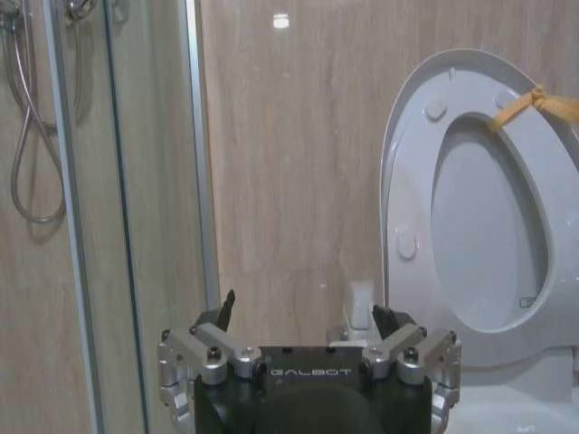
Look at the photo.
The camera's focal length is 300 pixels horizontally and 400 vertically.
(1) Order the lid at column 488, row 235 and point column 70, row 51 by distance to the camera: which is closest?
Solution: point column 70, row 51
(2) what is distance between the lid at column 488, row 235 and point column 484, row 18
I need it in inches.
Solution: 20.6
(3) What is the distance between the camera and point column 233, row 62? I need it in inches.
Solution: 32.1
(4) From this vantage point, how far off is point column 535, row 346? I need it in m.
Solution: 0.500
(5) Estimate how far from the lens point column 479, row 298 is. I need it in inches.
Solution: 23.1
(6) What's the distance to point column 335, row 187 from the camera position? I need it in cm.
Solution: 84.5
